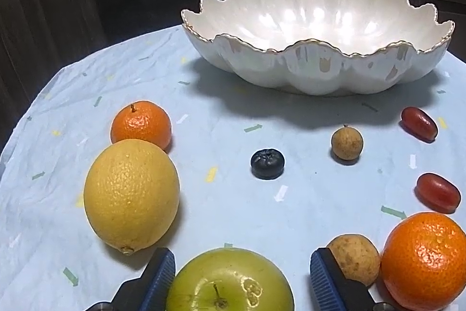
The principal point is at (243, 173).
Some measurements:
<question>Provide the 3D position vector of the blueberry in the camera's frame, axes x right, y up, z forward, in millimeters.</question>
<answer>(16, 9, 182)</answer>
<question>quick one: x, y, z of the lemon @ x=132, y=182 from the camera in millimeters? axes x right, y up, z forward.</question>
<answer>(-52, -2, 131)</answer>
<question>In millimeters, what is the displacement from the camera's optical center to the green apple? Use the axes x right, y up, z forward.</question>
<answer>(-4, -41, 92)</answer>
